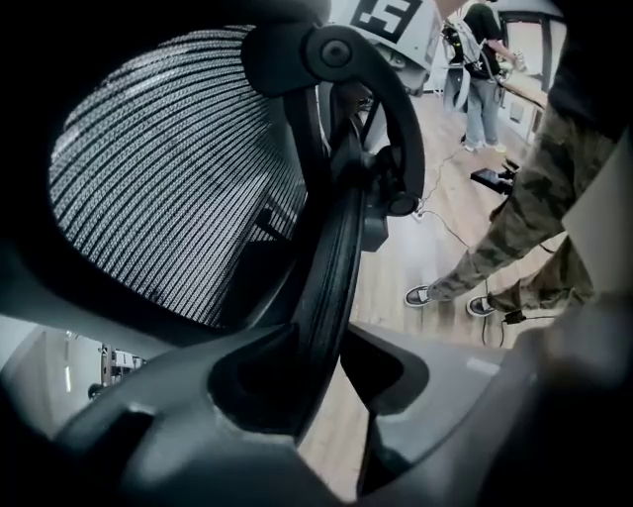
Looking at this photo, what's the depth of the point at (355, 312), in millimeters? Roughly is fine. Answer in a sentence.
From where the picture was taken, the point at (355, 312) is about 852 mm away.

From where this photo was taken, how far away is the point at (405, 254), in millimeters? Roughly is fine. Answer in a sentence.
The range from the camera to the point at (405, 254) is 878 mm.

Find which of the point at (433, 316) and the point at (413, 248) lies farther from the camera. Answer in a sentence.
Given the point at (433, 316) and the point at (413, 248), the farther one from the lens is the point at (413, 248).

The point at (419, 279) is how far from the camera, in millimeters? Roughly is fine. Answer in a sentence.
The point at (419, 279) has a depth from the camera of 777 mm.

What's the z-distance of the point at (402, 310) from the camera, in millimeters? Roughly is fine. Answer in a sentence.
The depth of the point at (402, 310) is 750 mm.

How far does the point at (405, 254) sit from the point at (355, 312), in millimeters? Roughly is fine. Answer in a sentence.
The Euclidean distance from the point at (355, 312) to the point at (405, 254) measures 481 mm.

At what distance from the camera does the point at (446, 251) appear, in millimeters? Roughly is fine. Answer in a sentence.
Along the camera's viewing axis, the point at (446, 251) is 768 mm out.

